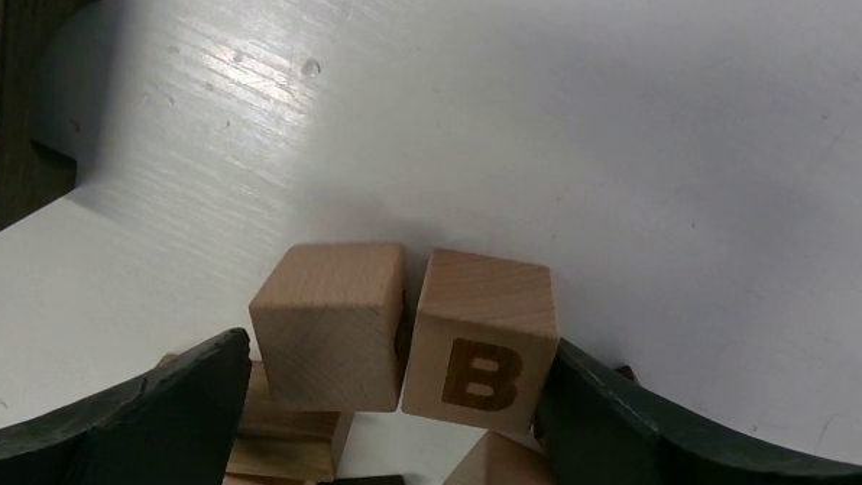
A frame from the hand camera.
<question>To stack the plain cube located at column 329, row 325 on top of the dark brown block located at column 2, row 74, which way across the picture must the plain cube located at column 329, row 325 be moved, right or left?</question>
<answer>left</answer>
<question>Seen from the camera, does reaching the dark brown block located at column 2, row 74 from its left put the hand between the plain cube located at column 329, row 325 and the dark brown block located at column 2, row 74?</question>
<answer>no</answer>
<question>Once the picture is rotated 180 degrees, which would have the smaller top-origin y pixel value, the plain cube located at column 329, row 325 or the dark brown block located at column 2, row 74?</question>
<answer>the plain cube</answer>
